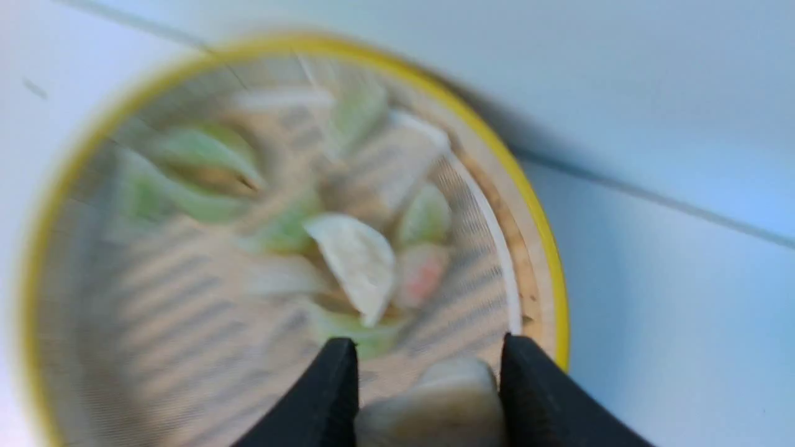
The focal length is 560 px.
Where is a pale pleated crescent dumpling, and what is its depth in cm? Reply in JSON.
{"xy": [357, 252], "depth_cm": 28.0}
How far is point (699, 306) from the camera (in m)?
0.328
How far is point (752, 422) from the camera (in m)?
0.318
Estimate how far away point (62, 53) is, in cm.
34.5
